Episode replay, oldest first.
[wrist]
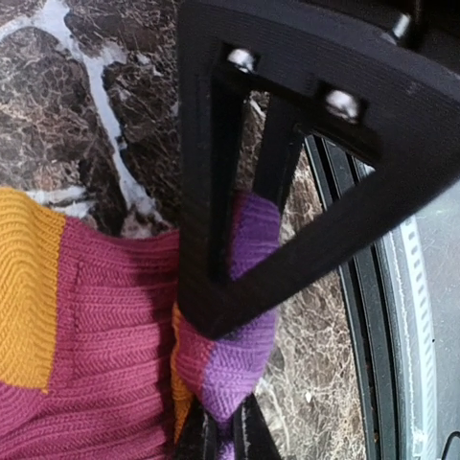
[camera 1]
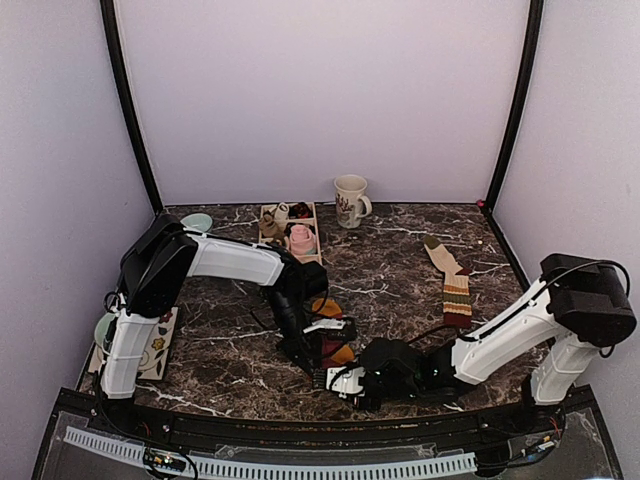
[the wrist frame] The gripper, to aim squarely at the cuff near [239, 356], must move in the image up.
